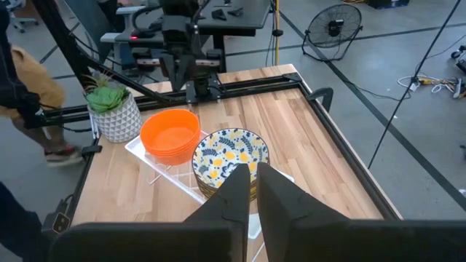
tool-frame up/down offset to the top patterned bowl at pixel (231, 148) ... down: 122mm
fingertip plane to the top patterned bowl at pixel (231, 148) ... 298mm
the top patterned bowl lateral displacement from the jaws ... left: 9mm
